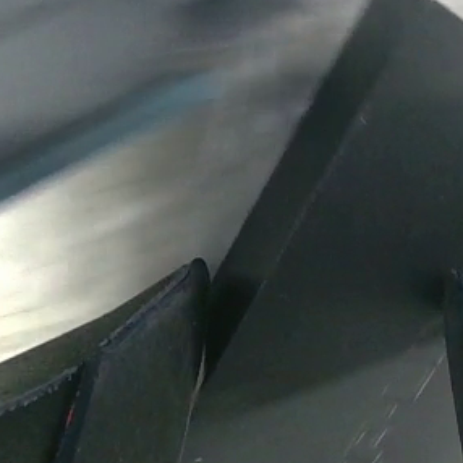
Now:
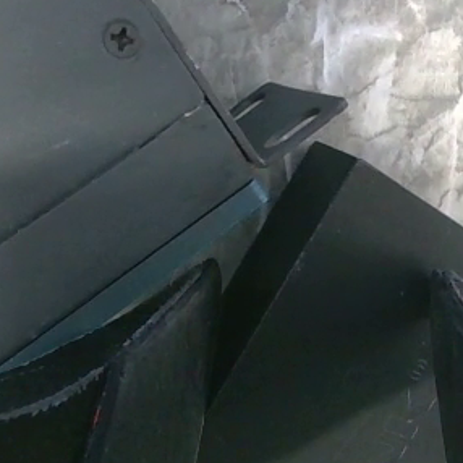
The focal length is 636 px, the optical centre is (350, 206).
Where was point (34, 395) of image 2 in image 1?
on the gripper
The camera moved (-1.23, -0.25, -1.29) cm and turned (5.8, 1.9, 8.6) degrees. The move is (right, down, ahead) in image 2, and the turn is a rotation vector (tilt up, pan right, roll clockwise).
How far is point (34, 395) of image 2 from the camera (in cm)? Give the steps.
Match in image 1: it moves with the camera, so can't triangulate
Depth ≈ 7.4 cm
